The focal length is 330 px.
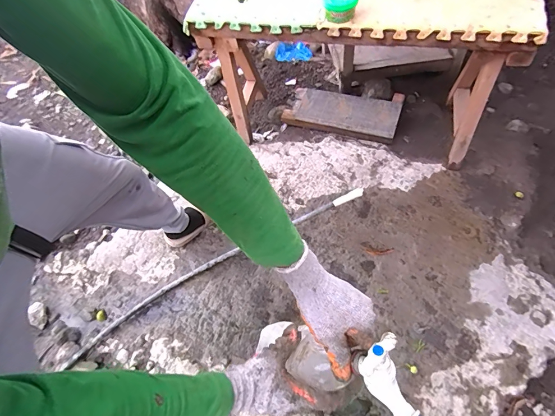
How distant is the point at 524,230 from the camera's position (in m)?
1.021

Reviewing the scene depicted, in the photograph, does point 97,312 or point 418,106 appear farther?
point 418,106

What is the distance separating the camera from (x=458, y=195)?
44.25 inches

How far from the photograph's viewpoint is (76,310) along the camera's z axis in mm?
1178

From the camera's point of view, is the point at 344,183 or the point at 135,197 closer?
the point at 135,197

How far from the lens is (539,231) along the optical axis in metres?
1.024

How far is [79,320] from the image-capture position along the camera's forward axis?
116.1 centimetres

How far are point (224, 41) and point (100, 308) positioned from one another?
3.149 feet

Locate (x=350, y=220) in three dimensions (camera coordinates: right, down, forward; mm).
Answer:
(251, 42, 1141)

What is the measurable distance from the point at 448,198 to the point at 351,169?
1.122 feet

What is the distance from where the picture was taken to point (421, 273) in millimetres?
1003

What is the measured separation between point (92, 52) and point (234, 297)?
0.927m

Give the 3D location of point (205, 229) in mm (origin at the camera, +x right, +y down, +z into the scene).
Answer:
(-260, 77, 1213)

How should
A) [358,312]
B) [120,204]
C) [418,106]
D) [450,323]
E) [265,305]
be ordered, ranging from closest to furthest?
[358,312]
[120,204]
[450,323]
[265,305]
[418,106]

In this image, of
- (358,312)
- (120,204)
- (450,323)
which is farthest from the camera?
(450,323)

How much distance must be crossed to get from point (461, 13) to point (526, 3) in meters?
0.159

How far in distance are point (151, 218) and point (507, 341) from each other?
0.988 meters

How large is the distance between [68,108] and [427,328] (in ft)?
6.387

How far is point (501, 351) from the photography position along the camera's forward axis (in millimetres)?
841

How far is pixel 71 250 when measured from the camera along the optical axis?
1.239 m

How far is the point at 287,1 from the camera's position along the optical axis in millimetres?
956

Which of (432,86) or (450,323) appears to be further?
(432,86)

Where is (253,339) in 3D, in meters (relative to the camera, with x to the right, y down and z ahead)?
(-0.070, 0.397, 1.005)
